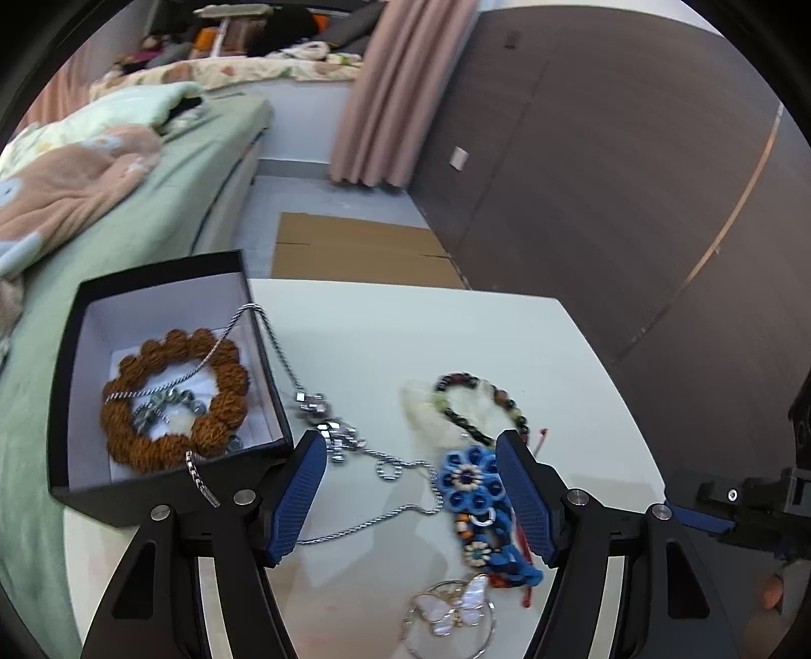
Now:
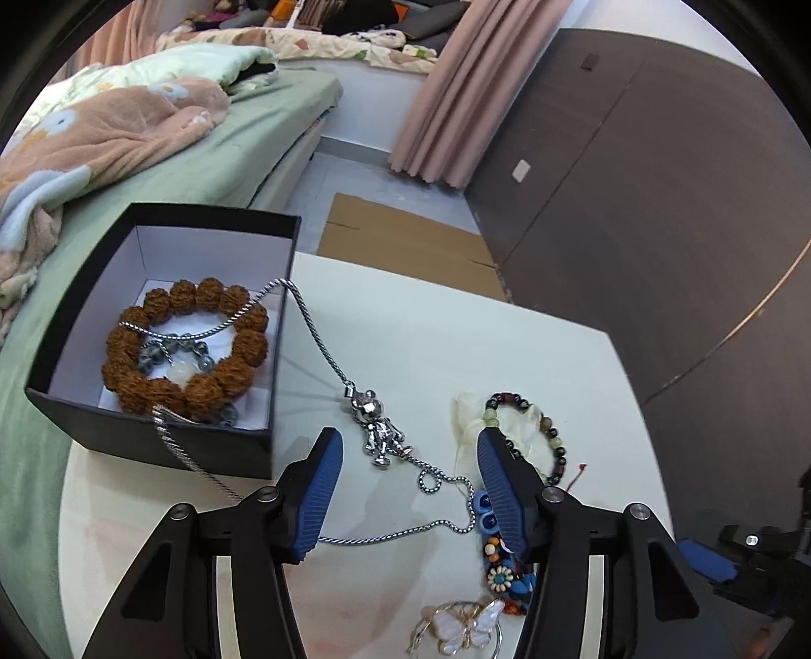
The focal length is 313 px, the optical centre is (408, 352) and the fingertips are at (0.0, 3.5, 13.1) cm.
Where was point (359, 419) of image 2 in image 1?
[311, 422]
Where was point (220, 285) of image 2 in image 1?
[184, 333]
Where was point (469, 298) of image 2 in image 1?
[421, 292]
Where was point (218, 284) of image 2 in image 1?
[182, 333]
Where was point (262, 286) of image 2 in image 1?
[225, 321]
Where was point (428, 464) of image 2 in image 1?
[385, 454]
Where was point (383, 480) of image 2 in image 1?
[343, 475]
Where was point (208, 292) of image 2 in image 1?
[176, 343]
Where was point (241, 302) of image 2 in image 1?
[210, 342]
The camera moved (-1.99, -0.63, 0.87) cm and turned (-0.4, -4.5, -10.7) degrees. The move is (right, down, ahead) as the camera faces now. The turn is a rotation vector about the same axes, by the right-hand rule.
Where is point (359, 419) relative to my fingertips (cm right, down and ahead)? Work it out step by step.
In image 1: (311, 422)
Lens distortion: too large to triangulate
Estimated depth ≈ 15.5 cm
Right of the camera = (x − centre x) × depth / focal length = (359 − 408) × 15.5 / 313 = -2.4 cm
Down from the camera = (y − centre y) × depth / focal length = (419 − 352) × 15.5 / 313 = 3.3 cm
Offset = (right, down, depth) − fingertips = (-2.4, 3.3, 15.5) − (0.0, 3.5, 13.1) = (-2.4, -0.2, 2.4) cm
Between the fingers? no
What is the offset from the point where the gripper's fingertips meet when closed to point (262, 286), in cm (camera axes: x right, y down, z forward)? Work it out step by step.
In image 1: (225, 321)
Lens distortion: too large to triangulate
Estimated depth ≈ 16.2 cm
Right of the camera ≈ -8.3 cm
Down from the camera ≈ -3.8 cm
Offset = (right, down, depth) − fingertips = (-8.3, -3.8, 16.2) − (0.0, 3.5, 13.1) = (-8.3, -7.3, 3.1) cm
Between the fingers? no
